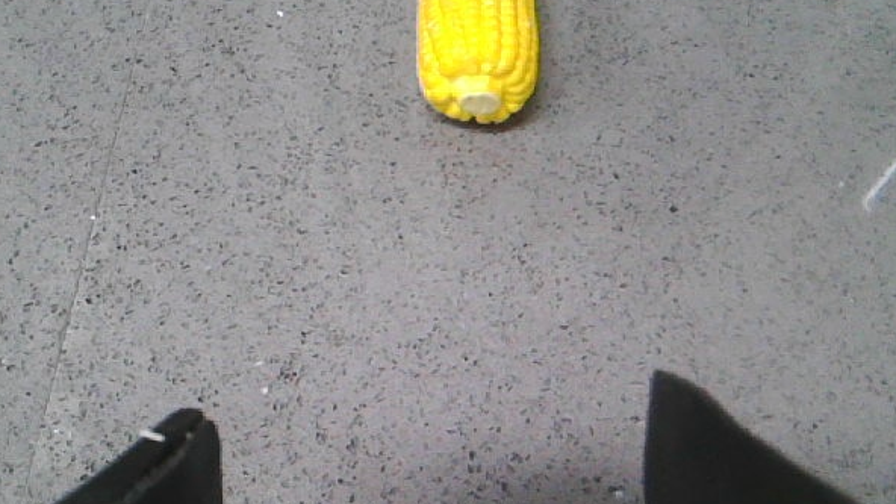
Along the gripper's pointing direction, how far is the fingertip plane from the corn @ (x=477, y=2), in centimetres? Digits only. 22.4
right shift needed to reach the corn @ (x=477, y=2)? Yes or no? yes
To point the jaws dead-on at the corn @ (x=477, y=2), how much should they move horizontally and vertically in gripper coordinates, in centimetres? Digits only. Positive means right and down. (1.7, -6.0)
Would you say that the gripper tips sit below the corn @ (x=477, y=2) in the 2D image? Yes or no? yes
